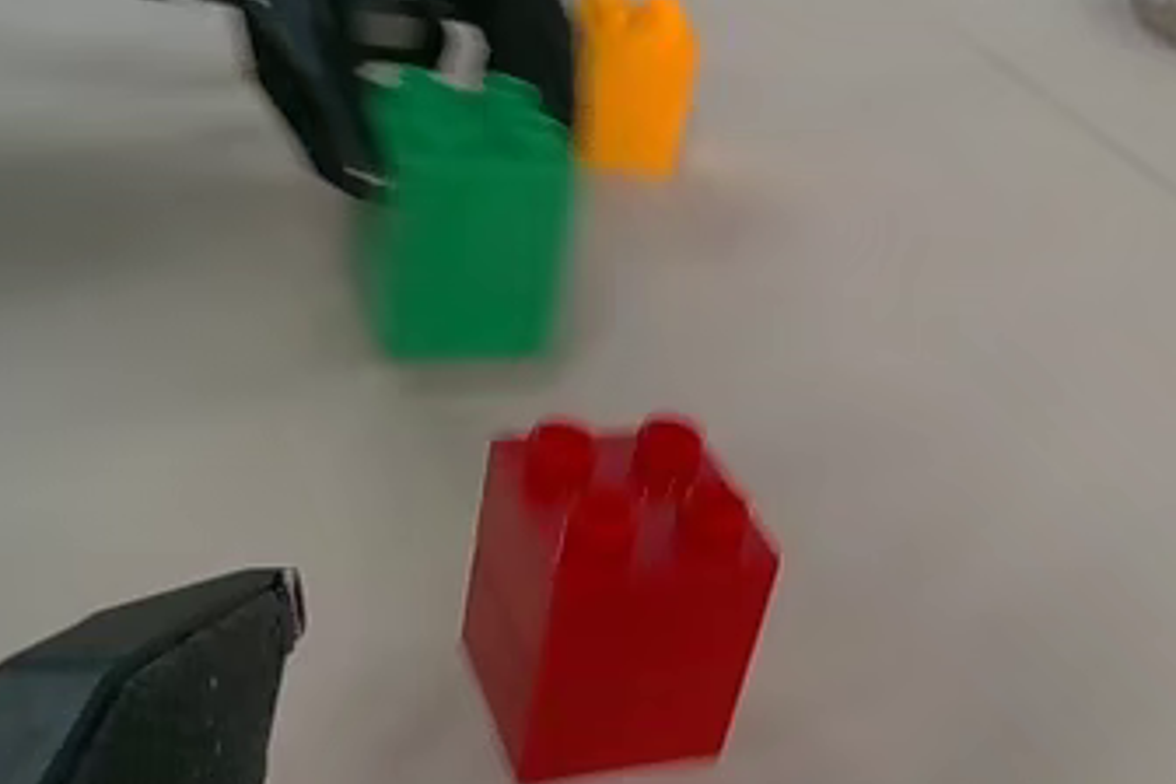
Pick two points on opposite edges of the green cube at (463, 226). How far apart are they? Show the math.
Physical span ≈ 5.0 cm
Edges: (463, 89), (463, 358)
Span in pixels = 358 - 89 = 269 px
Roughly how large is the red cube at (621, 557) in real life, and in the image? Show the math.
Physical span ≈ 4.6 cm
Edges: (617, 437), (628, 765)
Span in pixels = √((628 - 617)² + (765 - 437)²) = 328 px
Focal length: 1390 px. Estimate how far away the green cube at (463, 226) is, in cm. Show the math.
Depth = focal length × physical span / span in pixels = 1390 × 5.0 / 269 = 25.8 cm
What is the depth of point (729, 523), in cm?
17.9
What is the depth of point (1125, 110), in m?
0.533
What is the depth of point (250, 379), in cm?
25.3
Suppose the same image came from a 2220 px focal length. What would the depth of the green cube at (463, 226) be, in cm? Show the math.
Depth = focal length × physical span / span in pixels = 2220 × 5.0 / 269 = 41.3 cm
